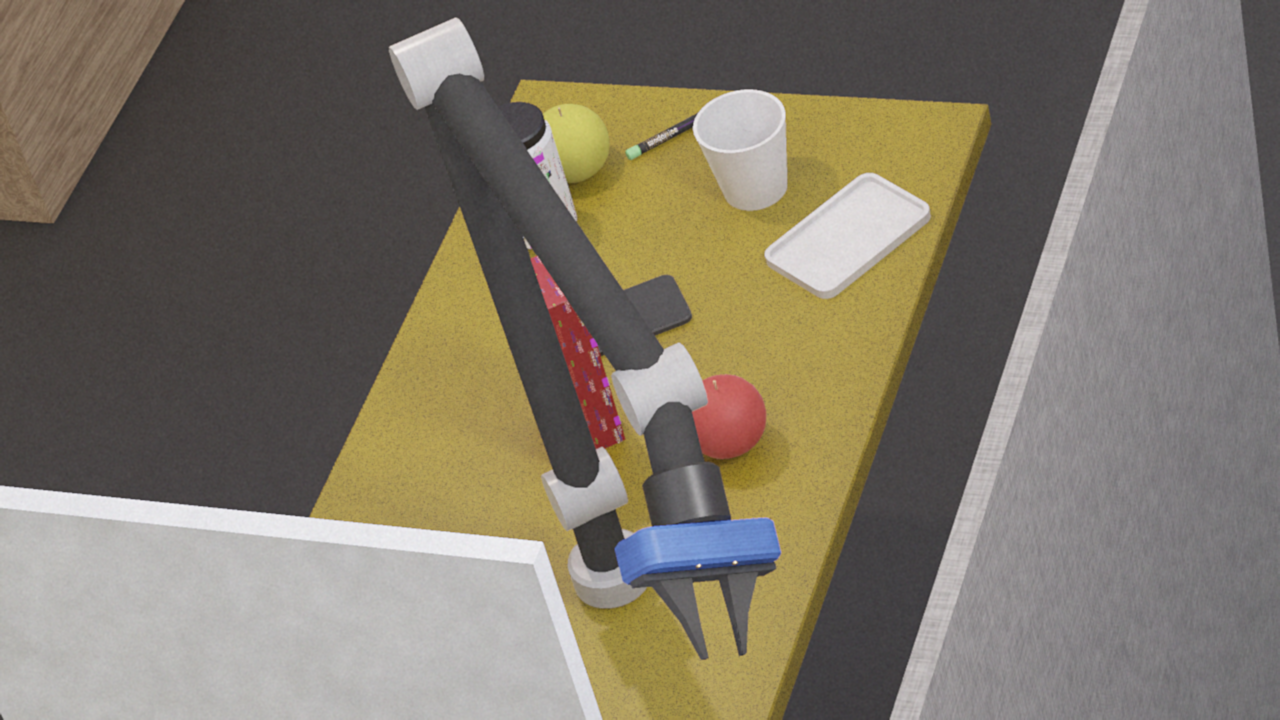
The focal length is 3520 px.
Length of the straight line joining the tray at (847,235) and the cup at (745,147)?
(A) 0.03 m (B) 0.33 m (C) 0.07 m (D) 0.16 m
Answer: D
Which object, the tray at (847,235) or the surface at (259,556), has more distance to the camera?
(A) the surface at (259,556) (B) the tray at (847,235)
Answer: B
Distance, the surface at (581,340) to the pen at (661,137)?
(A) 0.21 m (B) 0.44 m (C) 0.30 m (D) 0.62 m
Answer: B
